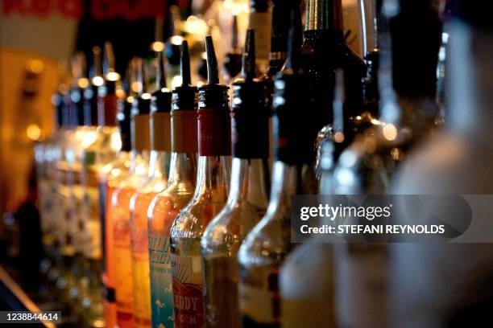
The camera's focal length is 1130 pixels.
Question: Say the depth of the bottle label @ column 188, row 291. Answer in inches. Number only.
Answer: 44.2

